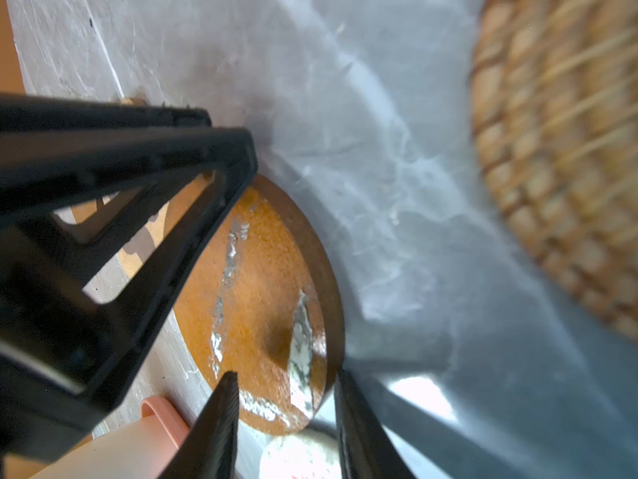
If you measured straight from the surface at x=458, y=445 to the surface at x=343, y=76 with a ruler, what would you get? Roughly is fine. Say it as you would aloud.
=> one hundred millimetres
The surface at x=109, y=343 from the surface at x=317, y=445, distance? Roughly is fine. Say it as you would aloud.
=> eighty-four millimetres
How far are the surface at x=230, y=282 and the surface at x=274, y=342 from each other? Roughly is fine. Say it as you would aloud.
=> thirty millimetres
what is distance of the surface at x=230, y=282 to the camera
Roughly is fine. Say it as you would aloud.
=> one hundred nine millimetres
